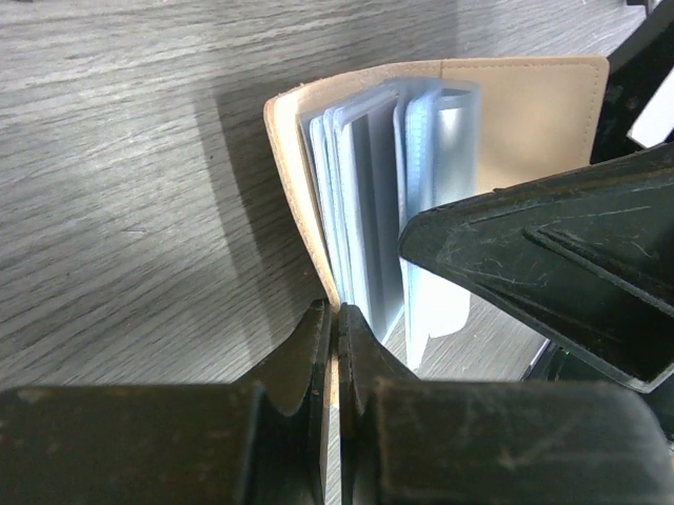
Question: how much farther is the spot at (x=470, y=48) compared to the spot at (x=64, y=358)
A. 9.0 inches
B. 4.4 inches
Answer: B.

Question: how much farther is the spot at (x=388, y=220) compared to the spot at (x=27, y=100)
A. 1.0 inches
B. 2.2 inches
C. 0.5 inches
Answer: B.

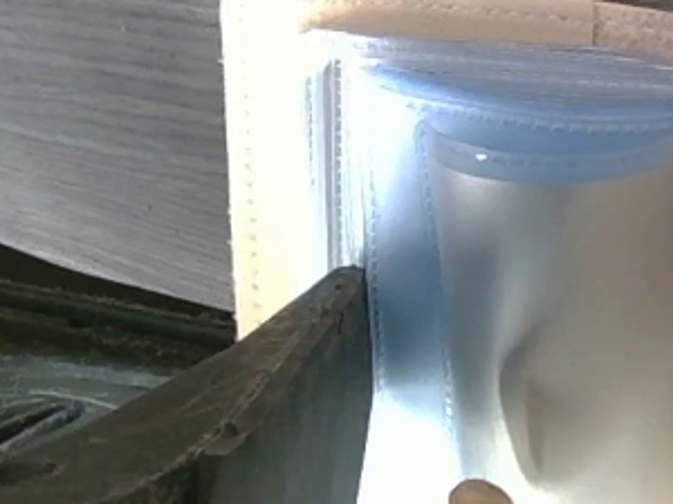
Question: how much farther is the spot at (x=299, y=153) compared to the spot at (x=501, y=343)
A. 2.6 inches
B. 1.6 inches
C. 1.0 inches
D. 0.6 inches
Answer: C.

